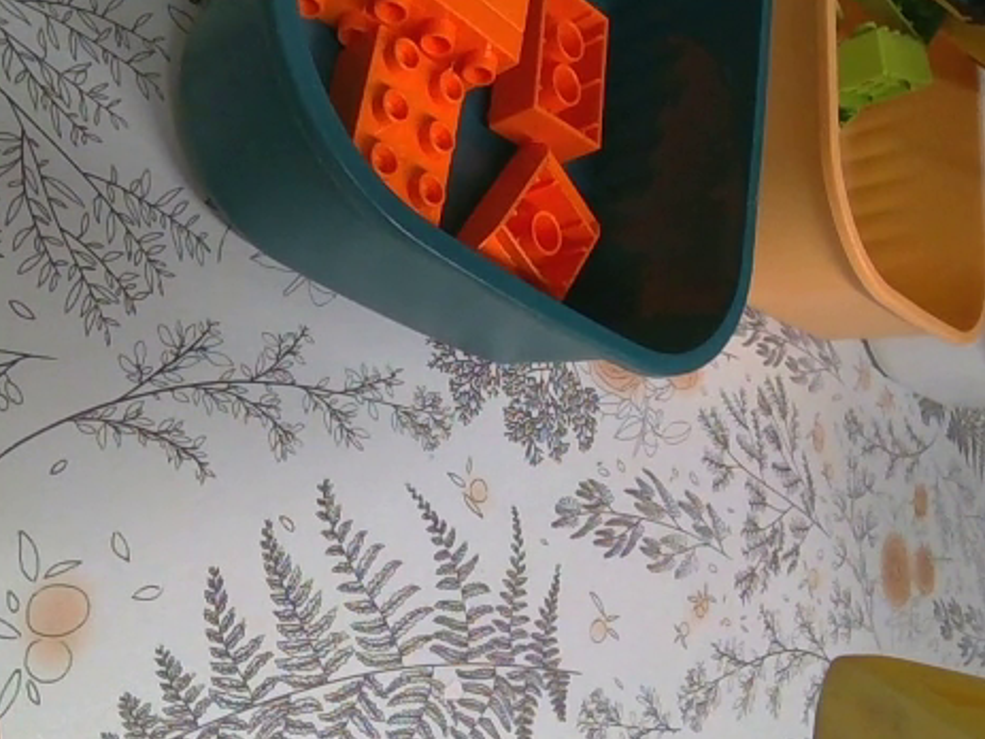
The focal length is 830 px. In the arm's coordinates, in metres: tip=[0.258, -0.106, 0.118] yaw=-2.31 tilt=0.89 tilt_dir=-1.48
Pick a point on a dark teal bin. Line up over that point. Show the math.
Dark teal bin: at (339, 203)
Going straight down, the gripper lands at: (80, 624)
Error right in the picture ≈ 0.022 m
Error up in the picture ≈ 0.078 m
Picture right, in the arm's axes = (cos(yaw), sin(yaw)) = (cos(-2.31), sin(-2.31)) = (-0.674, -0.739)
Picture up, in the arm's axes = (-sin(yaw), cos(yaw)) = (0.739, -0.674)
Move = error right × picture right + error up × picture up = 0.022 × (-0.674, -0.739) + 0.078 × (0.739, -0.674) = (0.043, -0.069) m
Target = tip + move = (0.258, -0.106) + (0.043, -0.069) = (0.301, -0.175) m
Length of the move = √(0.043² + (-0.069)²) = 0.081 m
Lined up before moving (within 0.02 m)? 0.081 ≥ 0.02, so no
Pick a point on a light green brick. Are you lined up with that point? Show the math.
Light green brick: at (881, 64)
Going straight down, the gripper lands at: (80, 624)
Error right in the picture ≈ 0.291 m
Error up in the picture ≈ 0.202 m
Picture right, in the arm's axes = (cos(yaw), sin(yaw)) = (cos(-2.31), sin(-2.31)) = (-0.674, -0.739)
Picture up, in the arm's axes = (-sin(yaw), cos(yaw)) = (0.739, -0.674)
Move = error right × picture right + error up × picture up = 0.291 × (-0.674, -0.739) + 0.202 × (0.739, -0.674) = (-0.047, -0.351) m
Target = tip + move = (0.258, -0.106) + (-0.047, -0.351) = (0.211, -0.457) m
Length of the move = √((-0.047)² + (-0.351)²) = 0.354 m
Lined up (within 0.02 m)? 0.354 ≥ 0.02, so no
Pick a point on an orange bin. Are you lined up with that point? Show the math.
Orange bin: at (892, 245)
Going straight down, the gripper lands at: (80, 624)
Error right in the picture ≈ 0.378 m
Error up in the picture ≈ 0.152 m
Picture right, in the arm's axes = (cos(yaw), sin(yaw)) = (cos(-2.31), sin(-2.31)) = (-0.674, -0.739)
Picture up, in the arm's axes = (-sin(yaw), cos(yaw)) = (0.739, -0.674)
Move = error right × picture right + error up × picture up = 0.378 × (-0.674, -0.739) + 0.152 × (0.739, -0.674) = (-0.142, -0.382) m
Target = tip + move = (0.258, -0.106) + (-0.142, -0.382) = (0.116, -0.488) m
Length of the move = √((-0.142)² + (-0.382)²) = 0.408 m
Lined up (within 0.02 m)? 0.408 ≥ 0.02, so no
